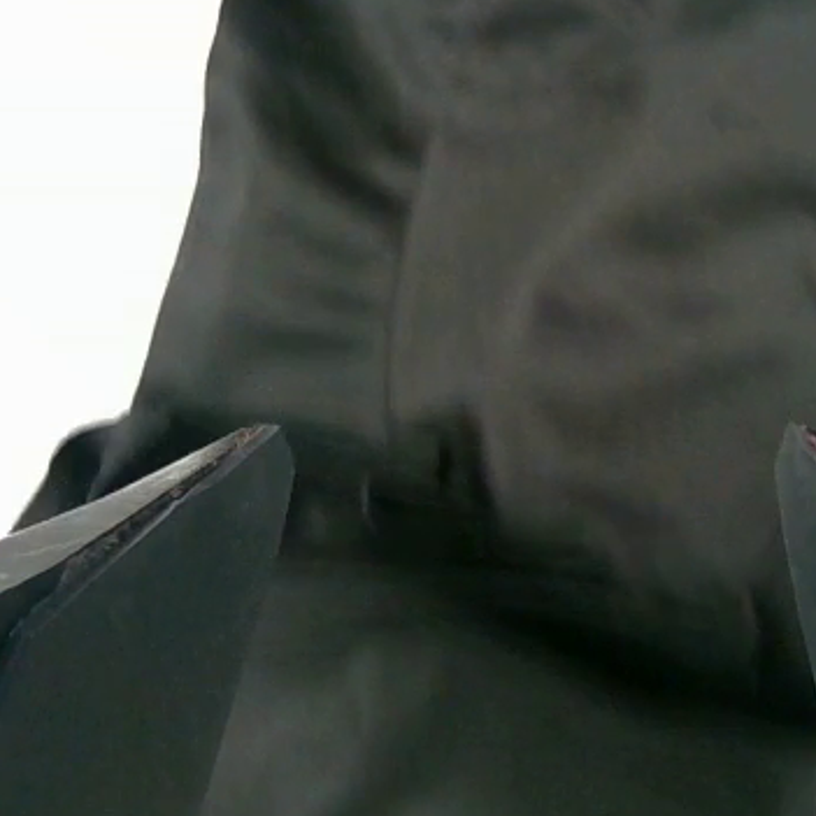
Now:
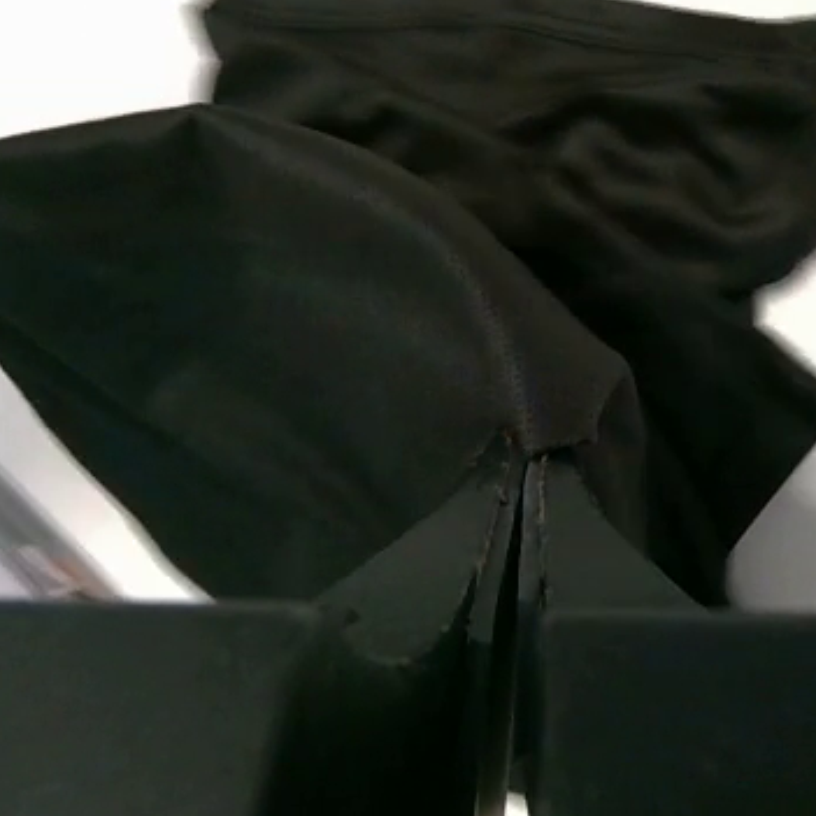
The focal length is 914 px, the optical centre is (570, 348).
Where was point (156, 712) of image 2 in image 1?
on the gripper
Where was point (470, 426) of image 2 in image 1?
moved
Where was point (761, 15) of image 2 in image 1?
out of view
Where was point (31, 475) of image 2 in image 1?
out of view
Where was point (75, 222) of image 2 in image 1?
out of view
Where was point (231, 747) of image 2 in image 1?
on the gripper
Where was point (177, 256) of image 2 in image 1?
out of view
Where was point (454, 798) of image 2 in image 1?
on the gripper
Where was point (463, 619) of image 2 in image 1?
on the gripper
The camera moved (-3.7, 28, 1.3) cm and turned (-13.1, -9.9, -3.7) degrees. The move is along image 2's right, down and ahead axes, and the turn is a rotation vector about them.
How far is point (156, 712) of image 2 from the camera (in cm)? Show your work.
In image 1: it moves with the camera, so can't triangulate
Estimated depth: about 3.1 cm
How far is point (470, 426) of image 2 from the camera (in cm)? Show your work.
In image 1: it moved, so can't triangulate
Estimated depth: about 17.8 cm
